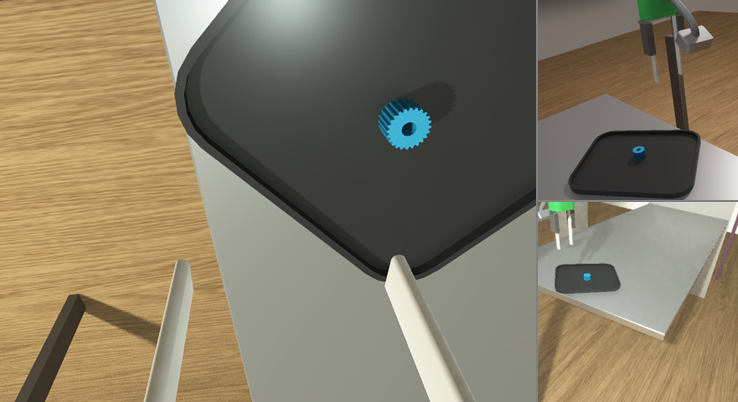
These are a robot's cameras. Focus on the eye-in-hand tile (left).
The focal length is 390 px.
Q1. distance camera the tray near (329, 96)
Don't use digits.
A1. Twenty-five centimetres.

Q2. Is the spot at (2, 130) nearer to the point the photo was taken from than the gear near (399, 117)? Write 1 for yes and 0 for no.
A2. 0

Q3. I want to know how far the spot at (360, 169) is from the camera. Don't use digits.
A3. Twenty-eight centimetres.

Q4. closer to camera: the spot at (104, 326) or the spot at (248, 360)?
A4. The spot at (248, 360).

